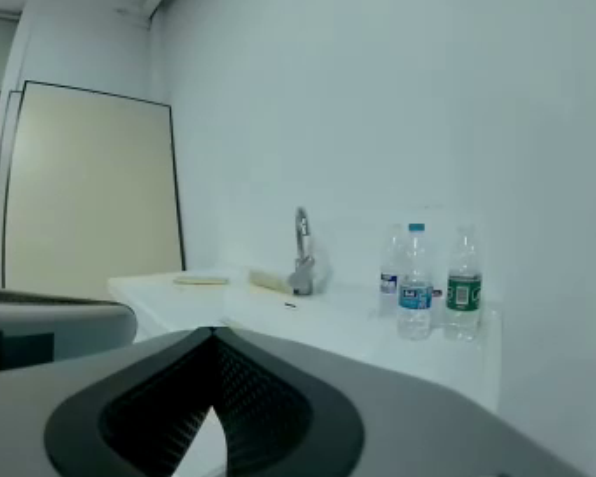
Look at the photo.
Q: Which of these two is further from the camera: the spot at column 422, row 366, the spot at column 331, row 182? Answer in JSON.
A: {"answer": "spot at column 331, row 182"}
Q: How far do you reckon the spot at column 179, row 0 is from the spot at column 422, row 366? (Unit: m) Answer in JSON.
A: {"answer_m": 2.347}
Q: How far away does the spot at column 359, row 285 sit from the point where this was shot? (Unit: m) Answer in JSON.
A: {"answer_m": 0.784}
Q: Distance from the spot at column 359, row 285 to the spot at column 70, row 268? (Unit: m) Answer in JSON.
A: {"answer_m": 1.237}
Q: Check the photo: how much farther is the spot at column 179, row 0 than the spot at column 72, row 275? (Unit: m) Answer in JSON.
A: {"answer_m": 0.369}
